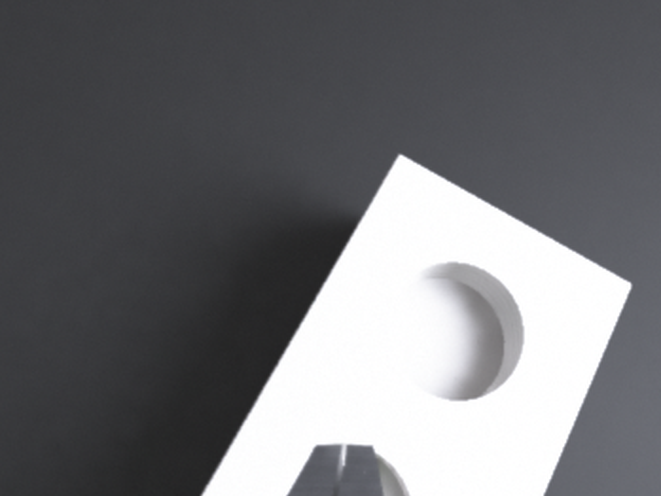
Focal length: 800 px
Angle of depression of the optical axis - 73 deg
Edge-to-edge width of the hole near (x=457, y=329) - 4 centimeters
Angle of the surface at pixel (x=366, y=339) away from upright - 90 deg
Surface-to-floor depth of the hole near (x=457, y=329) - 2 centimeters
